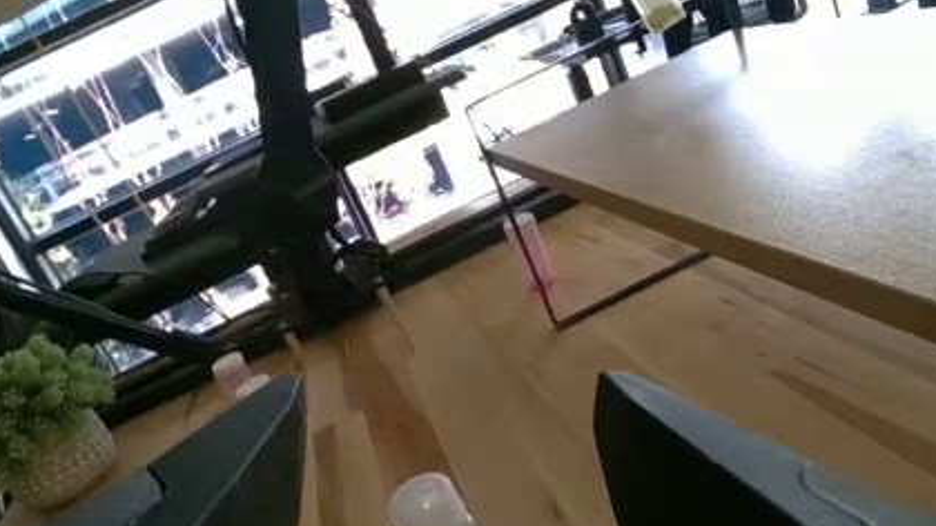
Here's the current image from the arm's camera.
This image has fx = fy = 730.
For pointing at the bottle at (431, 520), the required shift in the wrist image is down.
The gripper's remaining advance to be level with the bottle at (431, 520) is one hundred sixty-three millimetres.
